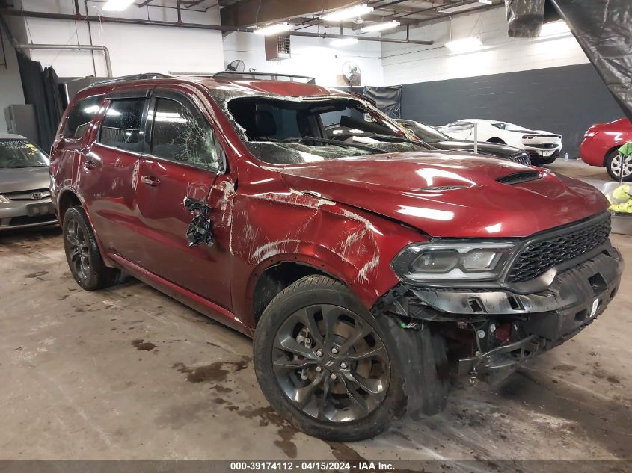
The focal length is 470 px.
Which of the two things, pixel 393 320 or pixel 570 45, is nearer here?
pixel 393 320

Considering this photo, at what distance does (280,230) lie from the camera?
215 centimetres

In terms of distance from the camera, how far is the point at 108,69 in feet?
39.1

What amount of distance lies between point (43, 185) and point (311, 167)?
5.55m

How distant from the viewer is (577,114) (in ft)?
47.3

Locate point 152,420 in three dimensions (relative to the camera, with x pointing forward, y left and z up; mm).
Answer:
(2367, 823, -929)

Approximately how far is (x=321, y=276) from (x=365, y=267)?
12.0 inches

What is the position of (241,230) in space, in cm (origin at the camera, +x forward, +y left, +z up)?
(234, 37, 3)

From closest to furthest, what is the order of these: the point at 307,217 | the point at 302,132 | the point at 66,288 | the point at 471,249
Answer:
the point at 471,249
the point at 307,217
the point at 302,132
the point at 66,288

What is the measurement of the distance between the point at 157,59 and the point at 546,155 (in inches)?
414

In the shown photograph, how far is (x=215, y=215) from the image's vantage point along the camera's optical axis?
2.49 m

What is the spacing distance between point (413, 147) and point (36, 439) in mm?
2696

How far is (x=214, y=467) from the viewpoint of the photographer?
6.66 ft

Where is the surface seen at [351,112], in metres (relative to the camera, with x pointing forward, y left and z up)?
(3.57, -0.27, 0.95)

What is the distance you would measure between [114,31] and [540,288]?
13114 millimetres

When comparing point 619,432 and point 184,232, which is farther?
point 184,232

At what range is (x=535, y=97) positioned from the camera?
15.4 metres

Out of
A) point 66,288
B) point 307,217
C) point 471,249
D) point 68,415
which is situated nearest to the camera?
point 471,249

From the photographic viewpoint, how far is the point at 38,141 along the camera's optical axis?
432 inches

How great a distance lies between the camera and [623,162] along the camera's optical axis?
902cm

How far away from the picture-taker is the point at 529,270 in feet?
5.95

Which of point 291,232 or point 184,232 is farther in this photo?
point 184,232

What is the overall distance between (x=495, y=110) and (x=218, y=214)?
1628cm
